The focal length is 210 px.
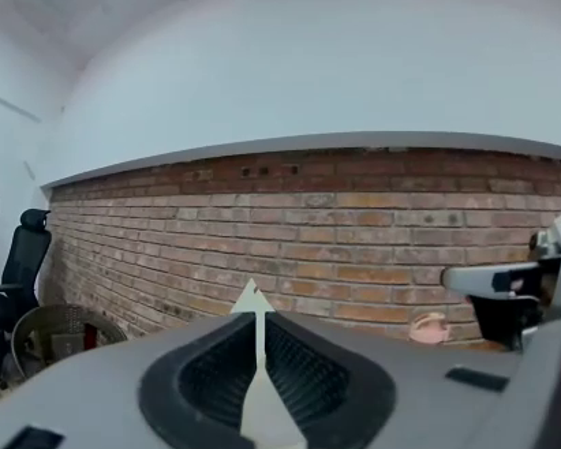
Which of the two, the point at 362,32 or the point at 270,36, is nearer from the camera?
the point at 362,32

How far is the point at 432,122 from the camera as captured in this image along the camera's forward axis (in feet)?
1.623

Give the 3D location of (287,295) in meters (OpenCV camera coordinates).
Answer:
(0.025, 0.237, 0.674)

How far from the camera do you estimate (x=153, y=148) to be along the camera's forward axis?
76.8 cm

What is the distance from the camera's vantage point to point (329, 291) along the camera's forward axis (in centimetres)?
64.2

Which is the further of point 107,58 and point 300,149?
point 107,58

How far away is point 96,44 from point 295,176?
2.904 m

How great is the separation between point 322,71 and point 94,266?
1.564 m

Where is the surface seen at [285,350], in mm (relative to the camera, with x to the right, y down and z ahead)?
(4, 59, 90)

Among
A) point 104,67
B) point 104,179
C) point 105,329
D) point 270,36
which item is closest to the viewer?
point 270,36

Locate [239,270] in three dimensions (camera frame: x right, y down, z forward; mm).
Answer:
(-146, 170, 729)

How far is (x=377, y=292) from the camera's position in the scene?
604mm

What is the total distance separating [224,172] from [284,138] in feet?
1.051

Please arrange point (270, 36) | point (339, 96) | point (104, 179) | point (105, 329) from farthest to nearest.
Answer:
point (104, 179)
point (105, 329)
point (270, 36)
point (339, 96)

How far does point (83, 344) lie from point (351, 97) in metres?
1.599

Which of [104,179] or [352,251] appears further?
[104,179]

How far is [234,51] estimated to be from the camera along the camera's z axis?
735mm

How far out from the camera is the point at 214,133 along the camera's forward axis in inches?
26.87

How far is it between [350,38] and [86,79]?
260.5cm

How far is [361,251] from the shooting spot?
2.091 ft

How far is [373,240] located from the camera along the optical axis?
0.632m

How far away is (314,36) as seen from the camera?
63.5 centimetres
